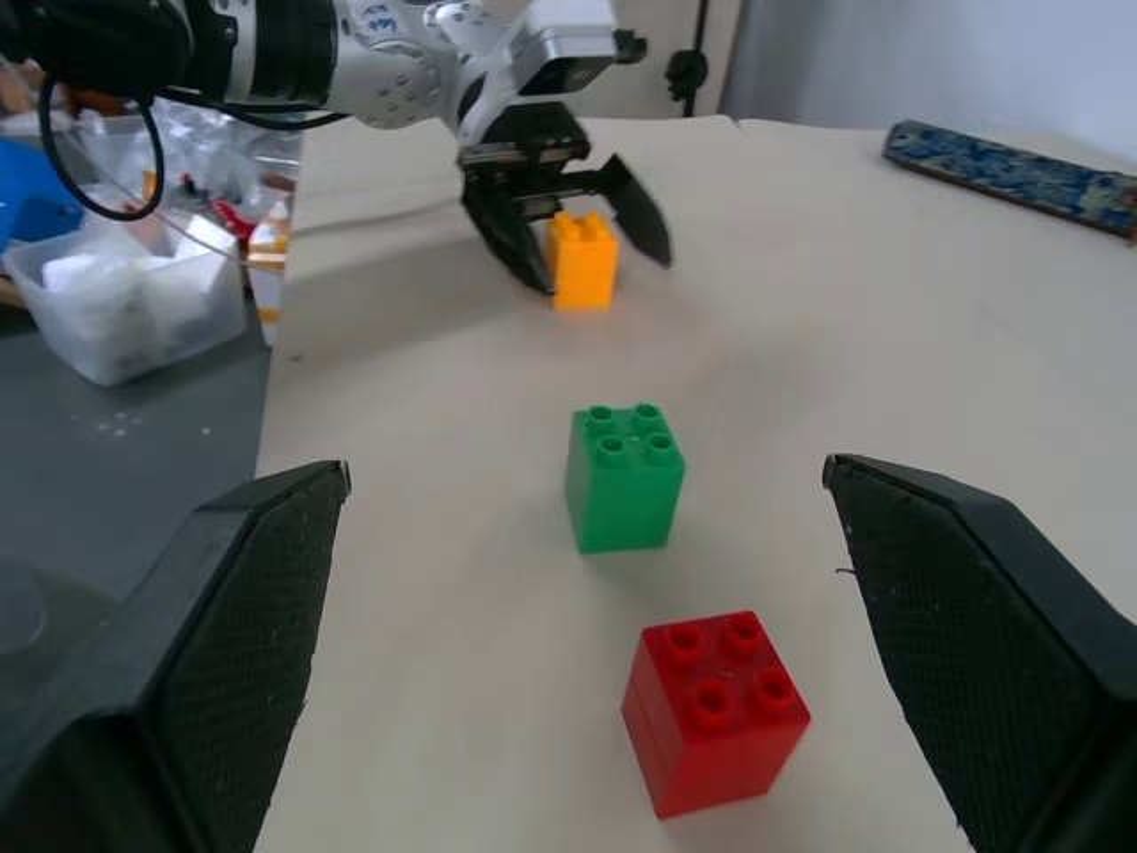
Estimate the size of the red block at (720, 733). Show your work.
Actual span ≈ 4.5 cm
Opposite edges: (693, 621), (736, 798)
Apparent span = √((736 − 693)² + (798 − 621)²) = 182 px
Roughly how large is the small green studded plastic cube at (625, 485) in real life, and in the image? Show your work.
Actual span ≈ 4.6 cm
Opposite edges: (622, 410), (628, 548)
Apparent span = √((628 − 622)² + (548 − 410)²) = 138 px
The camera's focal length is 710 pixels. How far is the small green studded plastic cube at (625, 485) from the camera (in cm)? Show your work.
Distance from the camera = focal length × actual span / apparent span = 710 × 4.6 / 138 = 23.7 cm
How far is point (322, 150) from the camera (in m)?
0.524
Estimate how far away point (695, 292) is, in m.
0.392
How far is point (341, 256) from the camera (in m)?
0.392
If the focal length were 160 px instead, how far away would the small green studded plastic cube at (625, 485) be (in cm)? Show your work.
Distance from the camera = focal length × actual span / apparent span = 160 × 4.6 / 138 = 5.3 cm
